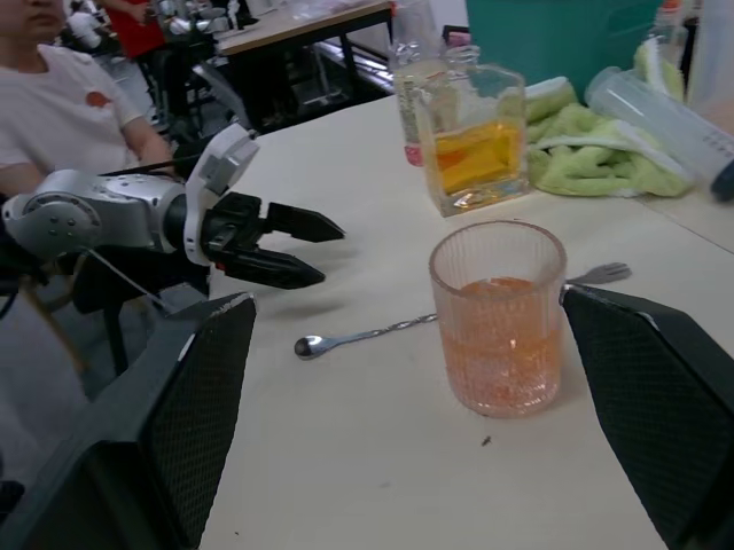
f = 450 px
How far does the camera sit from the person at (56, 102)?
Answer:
around 104.1 cm
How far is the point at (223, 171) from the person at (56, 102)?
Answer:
around 99.1 cm
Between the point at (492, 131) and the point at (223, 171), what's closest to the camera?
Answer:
the point at (223, 171)
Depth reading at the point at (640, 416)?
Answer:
around 7.6 cm
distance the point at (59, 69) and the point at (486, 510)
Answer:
around 129.8 cm
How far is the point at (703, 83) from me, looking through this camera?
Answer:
around 40.3 cm
